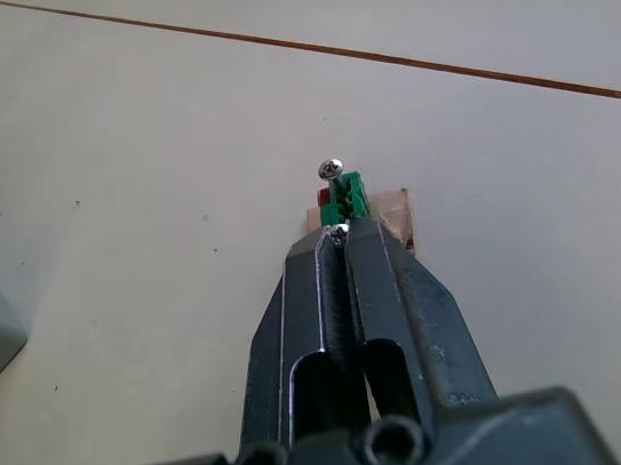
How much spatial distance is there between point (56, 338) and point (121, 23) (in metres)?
0.182

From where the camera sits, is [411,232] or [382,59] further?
[382,59]

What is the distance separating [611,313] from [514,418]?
0.208ft

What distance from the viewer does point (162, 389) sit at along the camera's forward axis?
4.73 inches

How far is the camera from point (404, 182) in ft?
0.416

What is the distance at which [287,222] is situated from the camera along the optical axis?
133mm

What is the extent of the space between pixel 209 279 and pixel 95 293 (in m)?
0.042

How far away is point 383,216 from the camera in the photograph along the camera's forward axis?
118 millimetres

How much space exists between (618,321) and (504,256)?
2.6 centimetres

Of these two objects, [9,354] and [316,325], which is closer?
[316,325]

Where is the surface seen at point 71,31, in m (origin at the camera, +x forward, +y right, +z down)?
(0.257, -0.143, -0.120)

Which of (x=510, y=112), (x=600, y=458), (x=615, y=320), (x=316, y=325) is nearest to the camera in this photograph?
(x=600, y=458)

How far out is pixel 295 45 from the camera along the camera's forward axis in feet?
0.592

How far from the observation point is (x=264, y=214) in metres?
0.138

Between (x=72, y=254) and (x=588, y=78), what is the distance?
0.179 meters

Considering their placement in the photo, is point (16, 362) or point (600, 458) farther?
point (16, 362)

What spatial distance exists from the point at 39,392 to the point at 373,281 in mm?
117

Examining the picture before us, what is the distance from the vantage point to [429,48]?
0.513ft

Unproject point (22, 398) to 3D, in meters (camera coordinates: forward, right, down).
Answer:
(0.131, -0.087, 0.050)

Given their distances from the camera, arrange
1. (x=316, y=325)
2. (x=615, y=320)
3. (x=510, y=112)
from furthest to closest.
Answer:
(x=510, y=112) → (x=615, y=320) → (x=316, y=325)

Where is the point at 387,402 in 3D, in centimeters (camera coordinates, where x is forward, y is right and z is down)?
(6.5, 1.1, 2.5)

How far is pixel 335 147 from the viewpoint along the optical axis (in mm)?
142

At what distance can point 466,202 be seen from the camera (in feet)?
0.389
